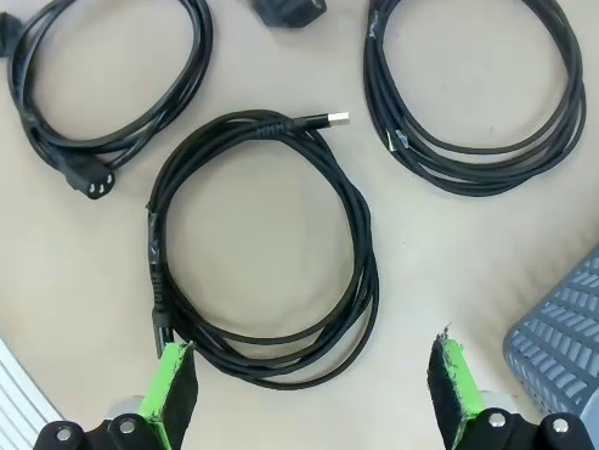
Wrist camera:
The distance from the camera to the spot at pixel (446, 411) is 112 mm.
Between the spot at pixel (51, 449) and the spot at pixel (252, 184), the more distant from the lens is the spot at pixel (252, 184).
From the lens, the spot at pixel (503, 254) is about 282 mm away.
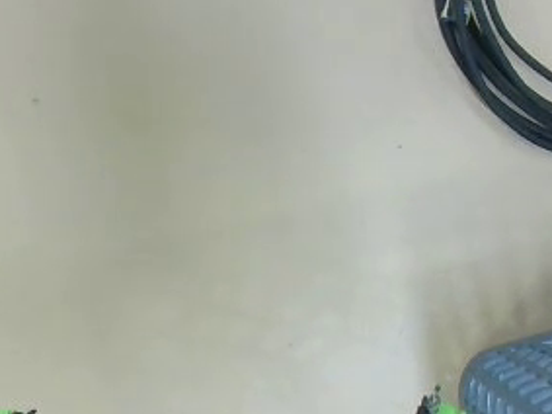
The distance from the camera to the spot at pixel (110, 51) is 300 mm.
From the lens, the spot at pixel (274, 260) is about 309 mm away.
